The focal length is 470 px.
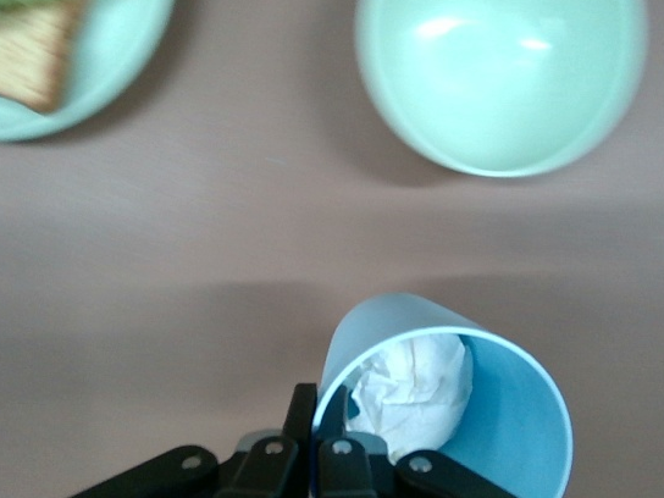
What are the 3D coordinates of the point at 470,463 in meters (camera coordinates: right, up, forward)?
(0.052, -0.080, 0.174)

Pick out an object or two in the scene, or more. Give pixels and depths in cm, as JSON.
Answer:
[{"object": "crumpled white paper", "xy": [418, 386], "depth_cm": 18.2}]

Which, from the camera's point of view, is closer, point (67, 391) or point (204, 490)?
point (204, 490)

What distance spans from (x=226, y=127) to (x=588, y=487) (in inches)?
12.92

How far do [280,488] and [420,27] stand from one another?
24.2cm

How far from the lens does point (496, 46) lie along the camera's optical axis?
26.5 cm

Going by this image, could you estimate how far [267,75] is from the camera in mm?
276

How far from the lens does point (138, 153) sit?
278 mm

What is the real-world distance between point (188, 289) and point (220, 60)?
0.445 feet

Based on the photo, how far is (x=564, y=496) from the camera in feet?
1.004

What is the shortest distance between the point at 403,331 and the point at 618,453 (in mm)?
261

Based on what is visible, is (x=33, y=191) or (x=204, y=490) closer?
(x=204, y=490)

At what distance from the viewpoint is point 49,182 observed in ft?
0.914

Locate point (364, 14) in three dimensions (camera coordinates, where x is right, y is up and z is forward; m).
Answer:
(0.019, 0.136, 0.273)

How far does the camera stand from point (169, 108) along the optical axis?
276 mm

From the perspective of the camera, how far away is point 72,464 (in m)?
0.295

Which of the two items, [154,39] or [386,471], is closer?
[386,471]

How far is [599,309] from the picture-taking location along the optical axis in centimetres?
29.4
